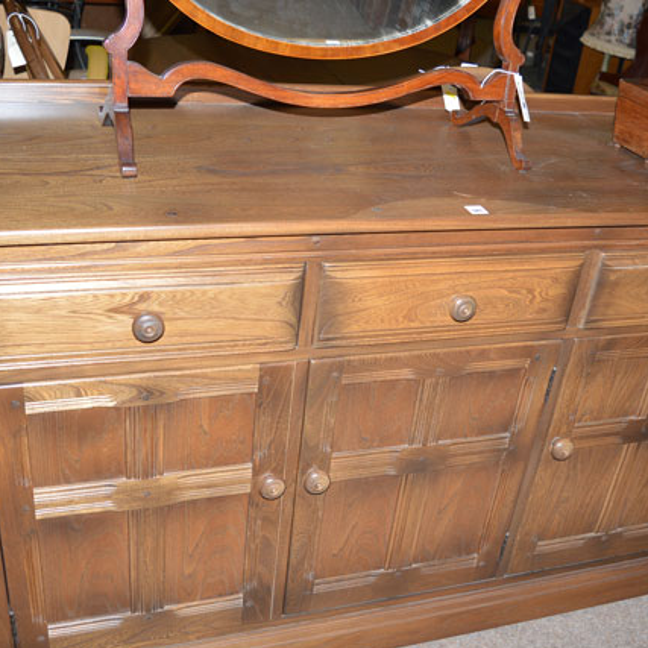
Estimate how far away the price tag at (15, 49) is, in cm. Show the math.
Edges: (6, 31), (21, 67)
Physical span ≈ 7.8 cm
Apparent span = √((21 - 6)² + (67 - 31)²) = 39 px
Focal length ≈ 860 px
Depth = focal length · physical span / apparent span = 860 · 7.8 / 39 = 172.0 cm
